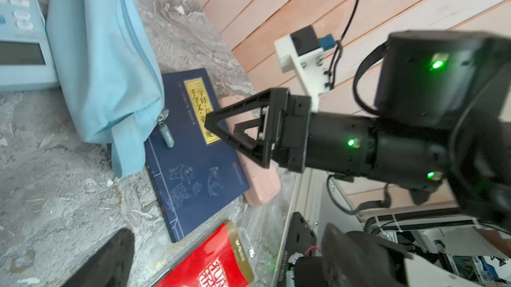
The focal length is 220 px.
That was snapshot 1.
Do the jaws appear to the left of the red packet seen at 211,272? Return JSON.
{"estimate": false}
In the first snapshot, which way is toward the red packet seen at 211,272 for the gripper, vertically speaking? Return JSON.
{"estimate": "down"}
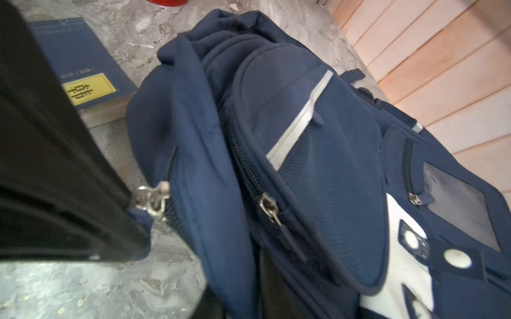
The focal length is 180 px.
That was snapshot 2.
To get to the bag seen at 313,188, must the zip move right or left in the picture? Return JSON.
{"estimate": "left"}
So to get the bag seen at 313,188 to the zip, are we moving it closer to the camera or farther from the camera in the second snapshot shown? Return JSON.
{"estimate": "farther"}
